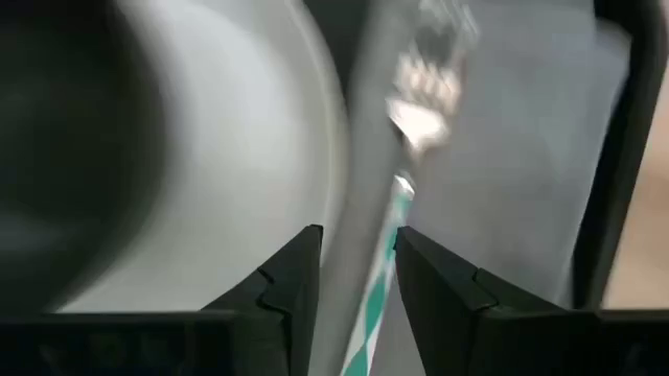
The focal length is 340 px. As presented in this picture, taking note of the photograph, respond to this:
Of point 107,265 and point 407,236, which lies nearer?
point 407,236

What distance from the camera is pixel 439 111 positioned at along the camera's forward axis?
16.6cm

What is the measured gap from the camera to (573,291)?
149mm

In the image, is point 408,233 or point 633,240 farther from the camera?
point 633,240

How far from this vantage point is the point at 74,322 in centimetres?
3.5

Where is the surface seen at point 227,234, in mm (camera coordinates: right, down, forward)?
(-50, 22, 160)

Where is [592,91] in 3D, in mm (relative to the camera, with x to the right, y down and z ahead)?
(121, -45, 157)

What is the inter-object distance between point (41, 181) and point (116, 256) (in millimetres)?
52

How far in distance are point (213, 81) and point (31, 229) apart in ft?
0.362

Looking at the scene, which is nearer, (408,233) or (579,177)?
(408,233)

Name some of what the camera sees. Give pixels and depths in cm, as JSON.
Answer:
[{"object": "teal-handled fork", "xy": [419, 104], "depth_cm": 16.6}]

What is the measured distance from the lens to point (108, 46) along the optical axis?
6.53 inches

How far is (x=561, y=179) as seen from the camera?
0.507 feet

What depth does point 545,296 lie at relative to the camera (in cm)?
14.9

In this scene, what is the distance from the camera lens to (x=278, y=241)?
0.518 ft

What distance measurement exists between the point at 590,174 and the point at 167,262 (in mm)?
198

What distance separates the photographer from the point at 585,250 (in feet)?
0.497
